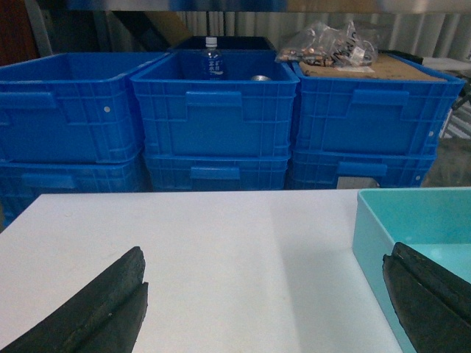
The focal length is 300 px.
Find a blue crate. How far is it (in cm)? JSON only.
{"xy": [234, 117], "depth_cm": 57.7}
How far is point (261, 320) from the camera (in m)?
0.353
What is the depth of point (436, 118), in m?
0.606
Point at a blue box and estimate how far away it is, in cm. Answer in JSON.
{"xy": [346, 115], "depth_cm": 61.0}
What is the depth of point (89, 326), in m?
0.072
